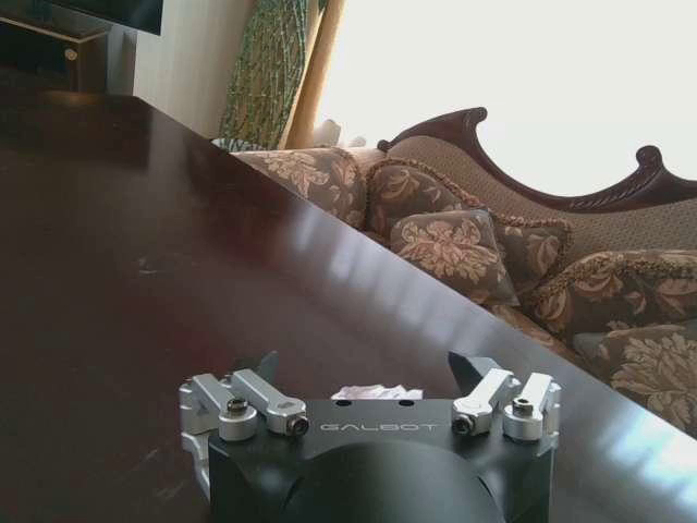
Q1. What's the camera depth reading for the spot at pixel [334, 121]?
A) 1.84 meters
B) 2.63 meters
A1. B

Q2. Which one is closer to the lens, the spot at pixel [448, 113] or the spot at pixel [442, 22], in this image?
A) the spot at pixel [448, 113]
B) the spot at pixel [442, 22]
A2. A

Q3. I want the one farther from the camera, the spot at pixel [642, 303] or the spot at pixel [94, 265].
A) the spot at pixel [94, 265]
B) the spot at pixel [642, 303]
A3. B

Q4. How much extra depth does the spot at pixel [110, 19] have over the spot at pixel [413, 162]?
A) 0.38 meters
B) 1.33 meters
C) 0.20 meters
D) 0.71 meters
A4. A

